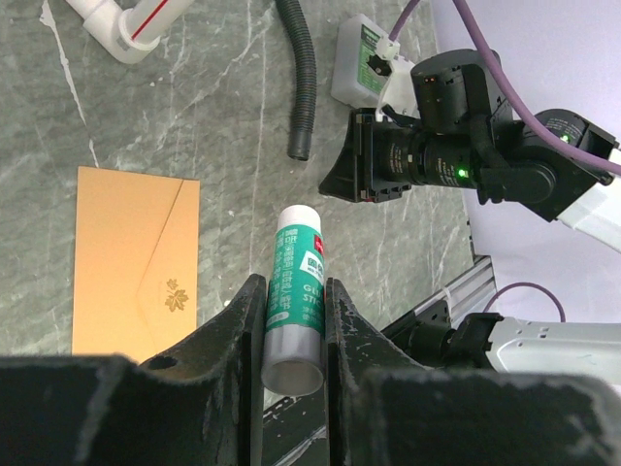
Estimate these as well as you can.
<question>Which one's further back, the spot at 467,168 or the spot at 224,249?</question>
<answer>The spot at 224,249.</answer>
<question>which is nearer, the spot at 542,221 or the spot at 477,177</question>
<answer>The spot at 477,177.</answer>
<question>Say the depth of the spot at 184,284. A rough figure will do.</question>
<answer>Approx. 41 centimetres.</answer>
